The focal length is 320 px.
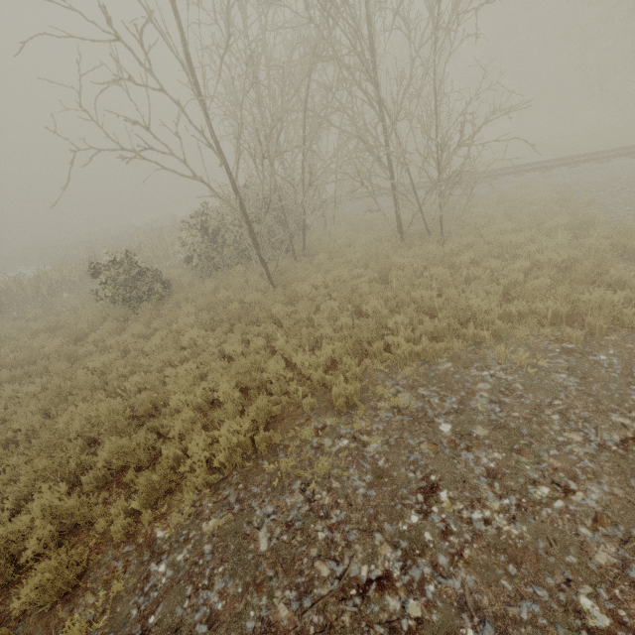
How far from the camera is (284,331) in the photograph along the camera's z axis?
7.79 metres

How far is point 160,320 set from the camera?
33.7 ft

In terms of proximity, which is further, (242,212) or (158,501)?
(242,212)

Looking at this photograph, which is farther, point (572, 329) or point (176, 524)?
point (572, 329)

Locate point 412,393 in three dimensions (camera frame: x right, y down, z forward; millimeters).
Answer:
(1618, 1296, 5422)

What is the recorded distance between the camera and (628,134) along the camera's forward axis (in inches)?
768

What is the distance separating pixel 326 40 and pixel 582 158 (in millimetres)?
14248

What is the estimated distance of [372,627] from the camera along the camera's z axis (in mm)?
2965

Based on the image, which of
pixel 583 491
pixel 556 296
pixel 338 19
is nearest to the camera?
pixel 583 491

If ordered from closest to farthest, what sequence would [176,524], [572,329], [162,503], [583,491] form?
[583,491], [176,524], [162,503], [572,329]

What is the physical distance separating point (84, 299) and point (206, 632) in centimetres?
1576

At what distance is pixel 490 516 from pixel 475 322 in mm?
4017

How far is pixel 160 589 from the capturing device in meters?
3.65

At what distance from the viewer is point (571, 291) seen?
654 centimetres

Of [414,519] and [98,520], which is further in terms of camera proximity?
[98,520]

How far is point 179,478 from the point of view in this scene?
4949 mm

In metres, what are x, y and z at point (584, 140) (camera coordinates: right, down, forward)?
(17.84, -11.82, 21.19)

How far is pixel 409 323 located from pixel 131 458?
583 centimetres

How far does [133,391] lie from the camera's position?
697cm

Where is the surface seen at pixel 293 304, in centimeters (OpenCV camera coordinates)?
(-72, -39, 936)

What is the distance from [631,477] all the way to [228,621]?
182 inches

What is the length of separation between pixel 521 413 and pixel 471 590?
2.48 meters

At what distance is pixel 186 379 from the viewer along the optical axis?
689 centimetres
